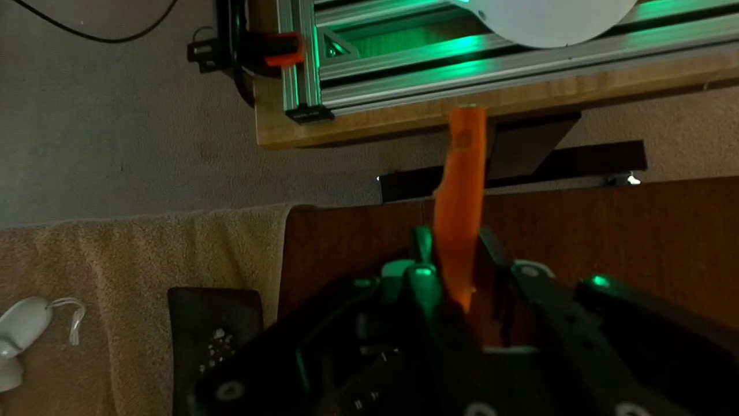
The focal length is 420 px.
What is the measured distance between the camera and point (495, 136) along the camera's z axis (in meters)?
0.573

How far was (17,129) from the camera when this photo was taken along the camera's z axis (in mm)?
1610

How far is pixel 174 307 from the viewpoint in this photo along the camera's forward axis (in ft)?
1.404

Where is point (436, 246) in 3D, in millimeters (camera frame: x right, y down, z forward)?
(24, 14, 157)

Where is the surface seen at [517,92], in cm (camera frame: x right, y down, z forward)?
(13.1, -10.6, 38.3)

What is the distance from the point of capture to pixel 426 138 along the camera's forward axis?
46.42 inches

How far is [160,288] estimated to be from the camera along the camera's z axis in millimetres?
465

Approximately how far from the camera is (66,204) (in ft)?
5.009

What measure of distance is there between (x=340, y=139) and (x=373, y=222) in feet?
0.315

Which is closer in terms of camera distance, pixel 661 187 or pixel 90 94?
pixel 661 187

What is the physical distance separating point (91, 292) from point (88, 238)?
6.2 centimetres

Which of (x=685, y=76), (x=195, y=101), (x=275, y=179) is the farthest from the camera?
(x=195, y=101)

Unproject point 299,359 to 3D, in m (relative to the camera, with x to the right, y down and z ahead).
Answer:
(-0.016, 0.032, 0.091)

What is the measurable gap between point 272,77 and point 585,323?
0.415m

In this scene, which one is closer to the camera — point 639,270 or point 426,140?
point 639,270

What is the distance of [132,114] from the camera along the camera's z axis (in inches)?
58.81

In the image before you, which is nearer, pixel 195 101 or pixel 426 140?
pixel 426 140

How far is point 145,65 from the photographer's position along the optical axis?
1.499 m

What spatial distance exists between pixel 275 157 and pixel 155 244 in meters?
0.884

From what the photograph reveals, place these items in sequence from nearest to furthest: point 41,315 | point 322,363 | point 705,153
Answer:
point 322,363 → point 41,315 → point 705,153

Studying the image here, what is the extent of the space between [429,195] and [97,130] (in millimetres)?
1249

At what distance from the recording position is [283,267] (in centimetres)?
44.3

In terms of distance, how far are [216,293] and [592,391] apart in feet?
1.309
